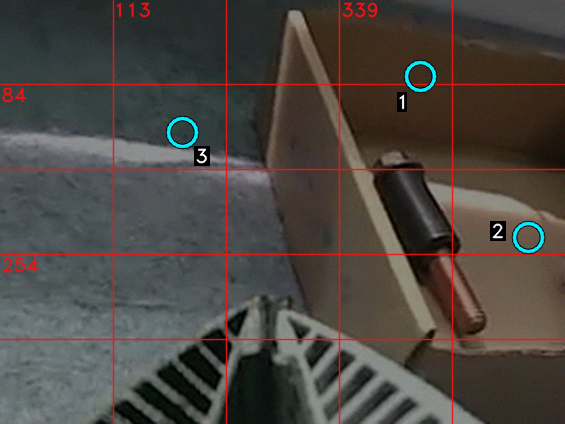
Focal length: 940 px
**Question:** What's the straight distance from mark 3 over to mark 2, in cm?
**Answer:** I'd say 13.7cm.

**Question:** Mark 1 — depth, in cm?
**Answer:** The camera is 36.5cm from mark 1.

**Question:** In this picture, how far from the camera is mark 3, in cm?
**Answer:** It's about 34.5cm away.

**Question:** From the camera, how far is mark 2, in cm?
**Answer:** 35.8cm.

